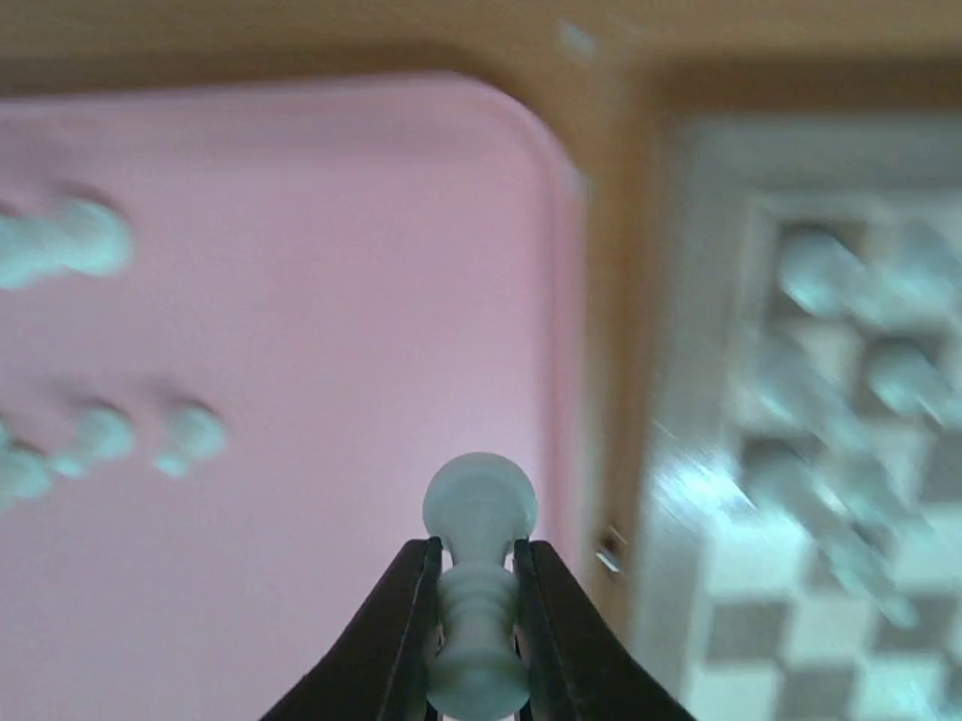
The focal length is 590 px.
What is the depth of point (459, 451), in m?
0.19
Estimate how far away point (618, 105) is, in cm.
16.2
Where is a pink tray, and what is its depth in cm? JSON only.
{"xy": [352, 277], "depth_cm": 17.0}
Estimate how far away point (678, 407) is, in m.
0.17
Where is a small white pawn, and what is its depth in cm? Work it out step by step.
Position in the image: (196, 431)
Endpoints: (166, 434), (219, 451)
Size in the image = √((219 - 166)² + (451 - 434)²) = 56 px
True size ≈ 1.6 cm
Distance from the camera = focal length · true size / size in the image = 590 · 1.6 / 56 = 16.9 cm
